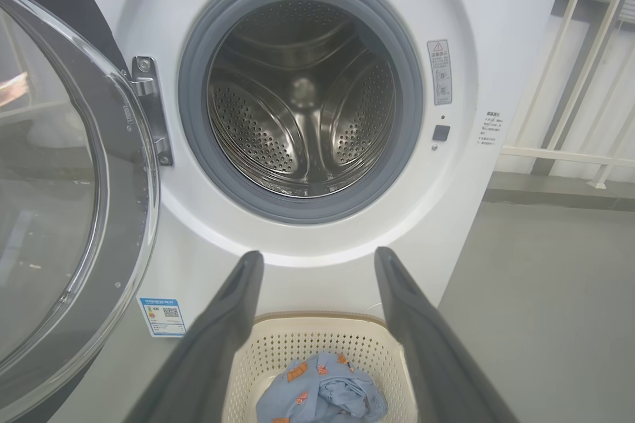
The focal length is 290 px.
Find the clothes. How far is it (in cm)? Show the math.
Pixel: (320, 393)
Endpoints: (268, 387), (377, 387)
Apparent span = 377 - 268 = 109 px
Real span ≈ 16.7 cm
Depth = focal length · real span / apparent span = 290 · 16.7 / 109 = 44.4 cm
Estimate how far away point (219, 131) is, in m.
0.385
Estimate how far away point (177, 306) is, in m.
0.502
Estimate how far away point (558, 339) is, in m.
0.640
